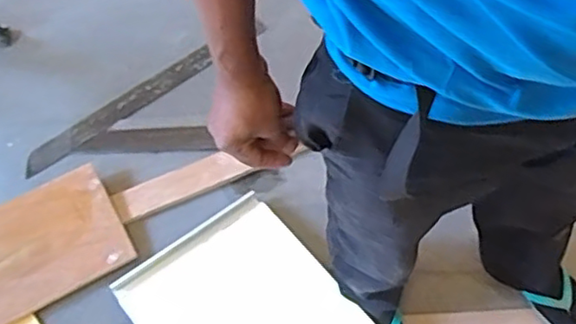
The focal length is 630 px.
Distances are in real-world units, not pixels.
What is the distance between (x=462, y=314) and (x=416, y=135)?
2.842 ft

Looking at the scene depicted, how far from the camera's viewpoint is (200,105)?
1.436 metres

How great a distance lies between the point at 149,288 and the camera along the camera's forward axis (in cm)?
119.4

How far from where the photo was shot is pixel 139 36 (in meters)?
1.547

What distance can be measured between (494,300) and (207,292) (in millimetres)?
558

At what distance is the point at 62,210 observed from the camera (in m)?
1.319

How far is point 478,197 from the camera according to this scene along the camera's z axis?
0.631m

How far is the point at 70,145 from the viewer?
4.689 feet

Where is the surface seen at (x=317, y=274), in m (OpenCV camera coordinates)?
(0.057, 0.220, 1.221)

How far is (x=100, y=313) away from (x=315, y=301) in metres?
0.426

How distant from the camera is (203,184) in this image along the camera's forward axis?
53.08 inches

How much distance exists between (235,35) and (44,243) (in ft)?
3.009

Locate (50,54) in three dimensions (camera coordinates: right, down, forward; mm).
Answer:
(-570, -256, 1538)

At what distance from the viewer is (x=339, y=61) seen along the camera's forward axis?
46.8 cm

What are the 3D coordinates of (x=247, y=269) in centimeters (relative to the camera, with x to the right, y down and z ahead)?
(-8.0, 21.4, 123.7)

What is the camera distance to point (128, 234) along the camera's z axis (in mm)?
1310

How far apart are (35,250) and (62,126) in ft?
0.998
